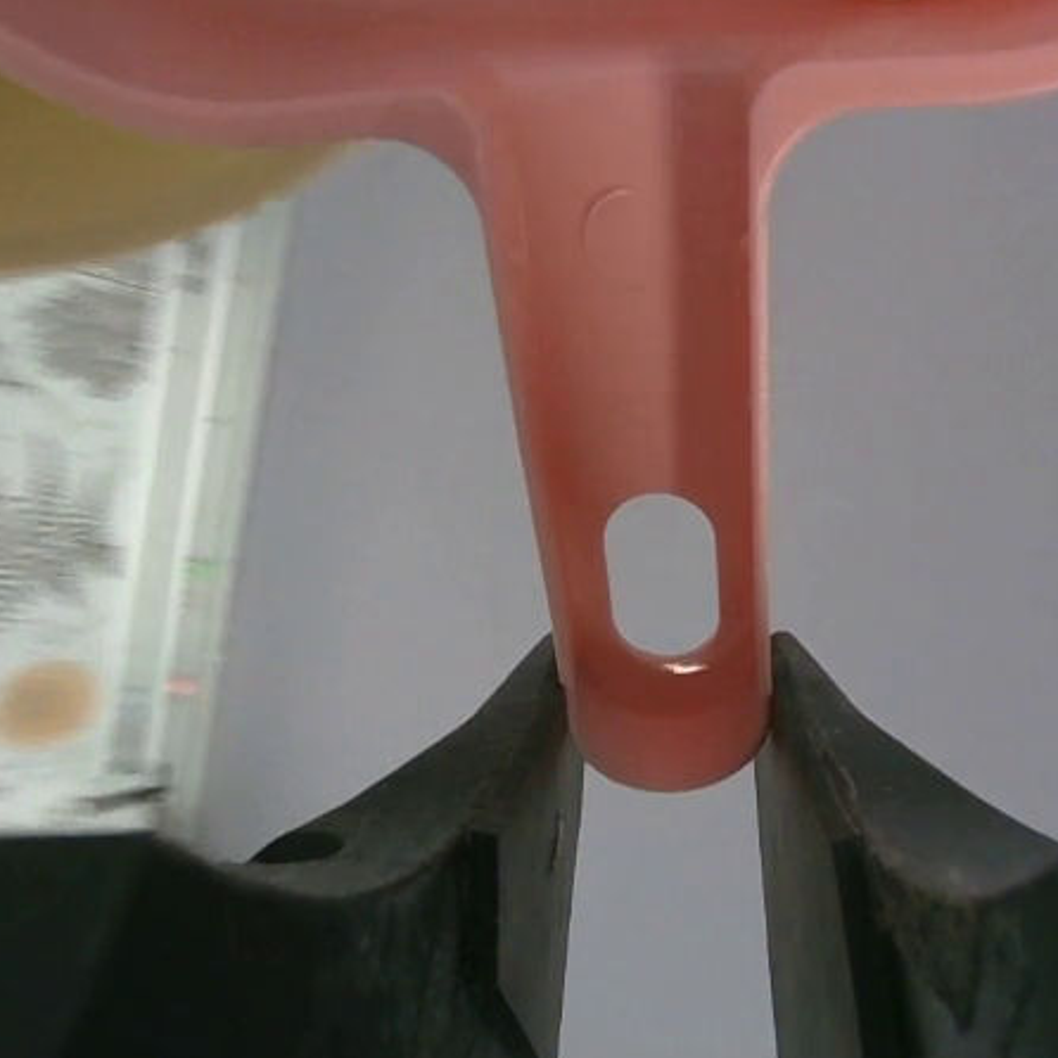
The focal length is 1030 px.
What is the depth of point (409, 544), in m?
0.44
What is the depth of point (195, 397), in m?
0.45
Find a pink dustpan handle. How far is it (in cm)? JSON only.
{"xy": [617, 179], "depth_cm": 9.0}
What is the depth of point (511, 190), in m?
0.09
